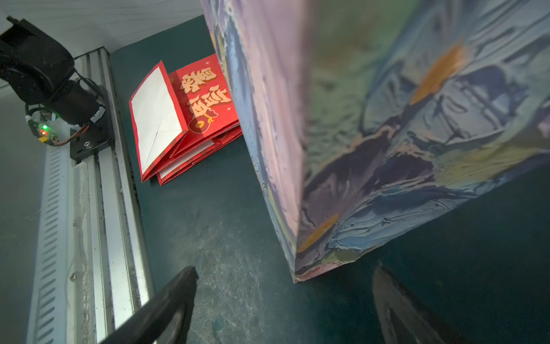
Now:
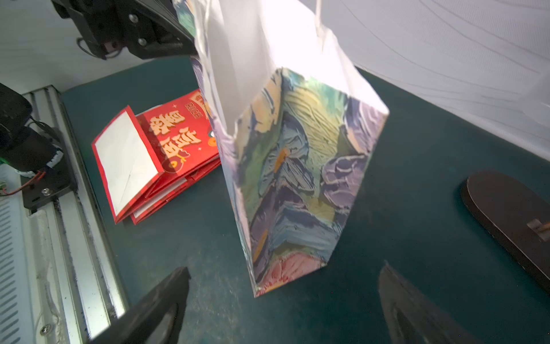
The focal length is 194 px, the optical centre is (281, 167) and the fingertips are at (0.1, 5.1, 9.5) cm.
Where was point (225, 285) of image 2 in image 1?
[245, 265]
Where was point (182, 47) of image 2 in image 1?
out of view
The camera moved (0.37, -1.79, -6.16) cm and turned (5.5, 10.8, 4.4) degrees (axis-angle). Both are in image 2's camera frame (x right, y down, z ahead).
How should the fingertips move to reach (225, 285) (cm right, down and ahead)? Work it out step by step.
Same point in image 1: (245, 265)
Lens distortion: small, but non-square pixels can throw off triangulation
Depth ≈ 27.2 cm
Right of the camera ≈ -8.0 cm
Down from the camera ≈ 15.5 cm
Offset = (right, down, depth) - fingertips = (-8.0, 15.5, 27.2) - (0.1, 5.1, 9.5) = (-8.1, 10.4, 17.7) cm
Would closing now pinch that exact spot? no
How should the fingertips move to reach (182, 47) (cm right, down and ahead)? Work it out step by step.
Same point in image 1: out of view, so can't triangulate
Depth ≈ 22.4 cm
Right of the camera ≈ -11.5 cm
Down from the camera ≈ -13.0 cm
Offset = (right, down, depth) - fingertips = (-11.5, -13.0, 22.4) - (0.1, 5.1, 9.5) = (-11.6, -18.1, 12.9) cm
Would closing now pinch that exact spot? no
